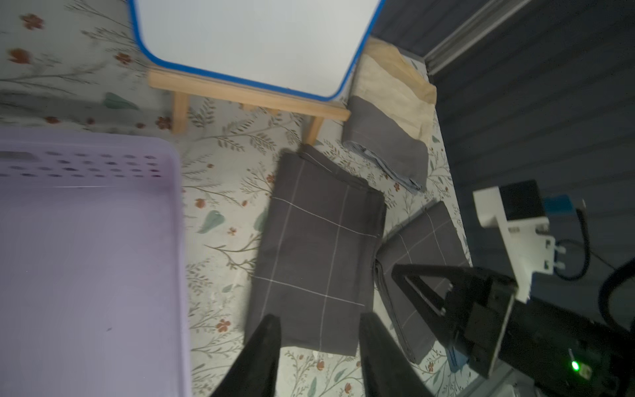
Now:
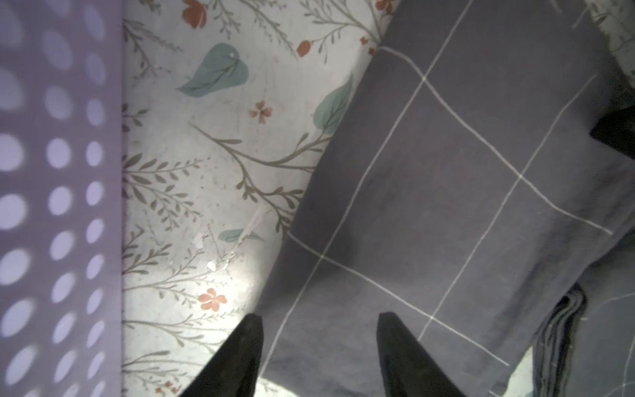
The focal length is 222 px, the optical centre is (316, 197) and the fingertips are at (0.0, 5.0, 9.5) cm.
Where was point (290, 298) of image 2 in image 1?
[261, 306]
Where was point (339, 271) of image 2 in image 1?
[279, 286]
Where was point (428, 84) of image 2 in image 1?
[293, 205]
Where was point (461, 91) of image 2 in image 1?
[304, 204]
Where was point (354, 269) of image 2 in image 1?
[286, 283]
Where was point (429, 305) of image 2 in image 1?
[323, 290]
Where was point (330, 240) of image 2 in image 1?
[272, 272]
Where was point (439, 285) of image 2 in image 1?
[324, 279]
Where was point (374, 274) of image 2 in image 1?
[295, 283]
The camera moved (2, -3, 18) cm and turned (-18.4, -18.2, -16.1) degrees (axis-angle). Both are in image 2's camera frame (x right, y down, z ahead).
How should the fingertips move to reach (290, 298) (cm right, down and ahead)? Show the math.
Match in image 1: (261, 306)
Lens distortion: small, but non-square pixels can throw off triangulation
Depth by eye ≈ 11.9 cm
Right of the camera ≈ -1.4 cm
Down from the camera ≈ 5.0 cm
From the fingertips = (right, down, depth) − fingertips = (-1.4, 5.0, 11.9) − (0.0, 5.0, 9.5) = (-1.4, 0.0, 2.4) cm
Between the fingers? no
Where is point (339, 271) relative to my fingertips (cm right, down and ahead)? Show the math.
Match in image 1: (279, 286)
Lens distortion: small, but non-square pixels can throw off triangulation
Depth by eye ≈ 12.2 cm
Right of the camera ≈ 1.3 cm
Down from the camera ≈ 3.8 cm
From the fingertips = (right, down, depth) − fingertips = (1.3, 3.8, 12.2) − (0.0, 5.0, 9.5) = (1.3, -1.2, 2.7) cm
Between the fingers? no
